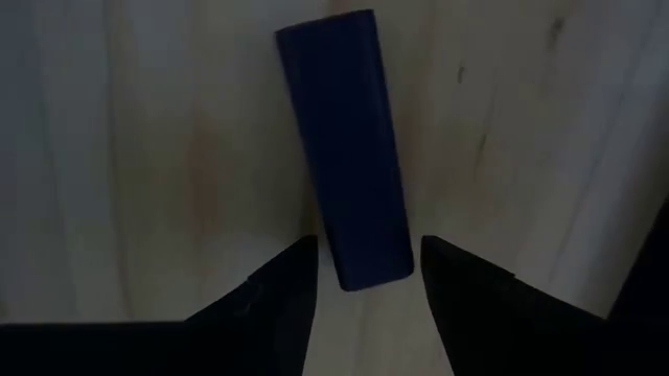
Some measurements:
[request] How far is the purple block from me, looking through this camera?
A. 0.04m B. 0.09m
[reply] B.
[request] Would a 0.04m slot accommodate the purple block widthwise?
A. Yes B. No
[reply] A.
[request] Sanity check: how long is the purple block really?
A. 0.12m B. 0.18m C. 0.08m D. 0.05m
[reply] C.
